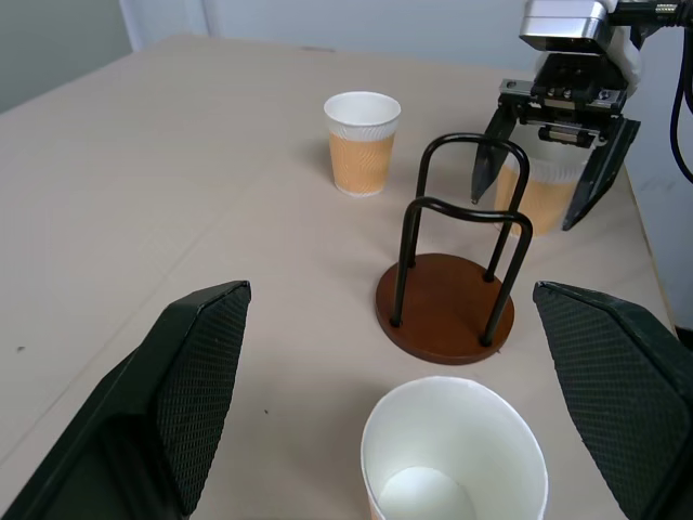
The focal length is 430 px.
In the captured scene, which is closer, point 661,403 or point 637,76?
point 661,403

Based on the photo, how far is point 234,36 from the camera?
36.41 inches

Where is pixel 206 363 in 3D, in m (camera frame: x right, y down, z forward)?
(-0.025, 0.018, 0.076)

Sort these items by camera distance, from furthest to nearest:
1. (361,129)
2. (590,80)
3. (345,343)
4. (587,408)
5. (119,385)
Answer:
(361,129)
(345,343)
(590,80)
(587,408)
(119,385)

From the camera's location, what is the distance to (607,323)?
0.08m

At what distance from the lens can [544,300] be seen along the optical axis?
10.2 centimetres

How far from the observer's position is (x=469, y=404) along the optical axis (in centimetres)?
19.6

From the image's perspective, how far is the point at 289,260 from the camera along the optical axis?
1.209 ft

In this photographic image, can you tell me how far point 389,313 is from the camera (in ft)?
1.03

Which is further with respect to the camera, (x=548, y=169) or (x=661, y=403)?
(x=548, y=169)

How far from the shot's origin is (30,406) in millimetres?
277

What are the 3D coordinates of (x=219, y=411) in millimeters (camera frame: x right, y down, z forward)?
(-25, 29, 82)

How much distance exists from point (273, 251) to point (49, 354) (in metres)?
0.18

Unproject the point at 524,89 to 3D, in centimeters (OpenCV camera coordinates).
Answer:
(12.1, -11.8, 28.8)

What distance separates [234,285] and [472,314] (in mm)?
249

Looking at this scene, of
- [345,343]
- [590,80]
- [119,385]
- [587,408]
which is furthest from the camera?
[345,343]

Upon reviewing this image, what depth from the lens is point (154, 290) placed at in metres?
0.35

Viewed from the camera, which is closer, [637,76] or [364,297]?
[637,76]

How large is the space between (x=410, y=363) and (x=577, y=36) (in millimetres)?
216

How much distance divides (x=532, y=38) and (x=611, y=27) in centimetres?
4.2

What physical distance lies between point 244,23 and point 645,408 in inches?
40.24

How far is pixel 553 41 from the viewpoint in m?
0.23

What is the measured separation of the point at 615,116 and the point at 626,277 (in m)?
0.15
